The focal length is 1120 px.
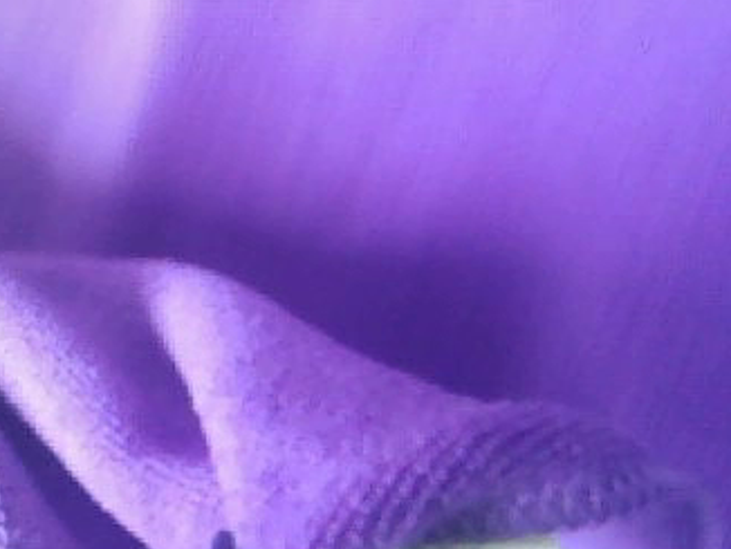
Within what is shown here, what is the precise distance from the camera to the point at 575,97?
197 millimetres

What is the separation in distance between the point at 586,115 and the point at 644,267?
0.091 ft

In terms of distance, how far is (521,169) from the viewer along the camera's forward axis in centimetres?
20.3

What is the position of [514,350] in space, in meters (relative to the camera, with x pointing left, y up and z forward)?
(-0.027, -0.014, 0.207)

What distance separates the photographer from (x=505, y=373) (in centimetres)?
20.8

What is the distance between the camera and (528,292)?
204 mm

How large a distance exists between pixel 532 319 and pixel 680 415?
0.03 meters

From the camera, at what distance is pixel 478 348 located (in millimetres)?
210

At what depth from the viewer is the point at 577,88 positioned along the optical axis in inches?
7.76

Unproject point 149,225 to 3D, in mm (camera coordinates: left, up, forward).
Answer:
(47, 11, 244)

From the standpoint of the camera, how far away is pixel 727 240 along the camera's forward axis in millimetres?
188

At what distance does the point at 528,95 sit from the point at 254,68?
0.189 ft

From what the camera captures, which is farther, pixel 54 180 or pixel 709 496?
pixel 54 180

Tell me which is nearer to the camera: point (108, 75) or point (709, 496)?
point (709, 496)

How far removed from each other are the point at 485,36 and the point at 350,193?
3.9cm

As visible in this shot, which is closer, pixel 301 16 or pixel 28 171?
pixel 301 16

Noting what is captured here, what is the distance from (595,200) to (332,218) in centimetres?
5.1

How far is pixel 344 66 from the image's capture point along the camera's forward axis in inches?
8.55

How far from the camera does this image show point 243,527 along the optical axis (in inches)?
4.19

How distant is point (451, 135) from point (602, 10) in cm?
3.3

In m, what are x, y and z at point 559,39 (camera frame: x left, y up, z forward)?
(-0.033, 0.040, 0.198)
